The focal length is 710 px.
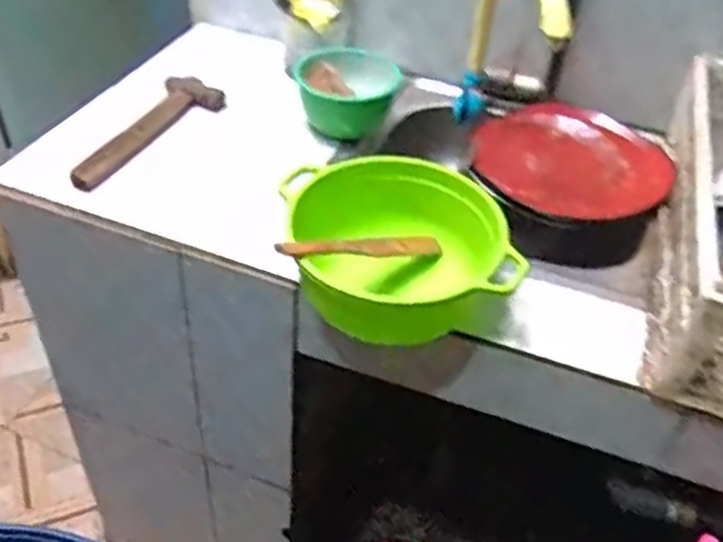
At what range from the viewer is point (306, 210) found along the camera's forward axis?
69.7 centimetres

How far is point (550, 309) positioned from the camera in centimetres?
73.8

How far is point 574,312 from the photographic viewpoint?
2.414 ft

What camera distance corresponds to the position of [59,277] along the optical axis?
3.044 feet

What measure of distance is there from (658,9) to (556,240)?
1.043ft

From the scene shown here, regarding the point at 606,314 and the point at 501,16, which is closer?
the point at 606,314

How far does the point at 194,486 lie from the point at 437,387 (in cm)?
58.1

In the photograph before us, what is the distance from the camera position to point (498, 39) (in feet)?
3.393

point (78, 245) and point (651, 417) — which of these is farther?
point (78, 245)

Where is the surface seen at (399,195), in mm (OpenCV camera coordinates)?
(38, -76, 719)

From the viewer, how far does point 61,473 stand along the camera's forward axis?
150.2 centimetres

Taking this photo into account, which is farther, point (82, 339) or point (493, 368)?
point (82, 339)

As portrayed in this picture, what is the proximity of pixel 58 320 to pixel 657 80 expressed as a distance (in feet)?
2.904

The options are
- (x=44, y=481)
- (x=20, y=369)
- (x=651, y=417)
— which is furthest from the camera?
(x=20, y=369)

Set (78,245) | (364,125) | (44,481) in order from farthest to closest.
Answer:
1. (44,481)
2. (364,125)
3. (78,245)

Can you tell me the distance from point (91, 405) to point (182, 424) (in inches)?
5.88

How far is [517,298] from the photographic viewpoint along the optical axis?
741 mm

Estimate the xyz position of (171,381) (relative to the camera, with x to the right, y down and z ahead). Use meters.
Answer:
(-0.276, 0.160, 1.035)

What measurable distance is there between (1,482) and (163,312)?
2.780 feet

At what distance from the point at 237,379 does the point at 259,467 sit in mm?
169

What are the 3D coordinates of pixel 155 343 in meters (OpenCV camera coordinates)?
(-0.284, 0.100, 0.985)

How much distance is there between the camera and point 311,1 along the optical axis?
103.1cm

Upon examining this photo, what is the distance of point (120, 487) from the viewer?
119.9 cm
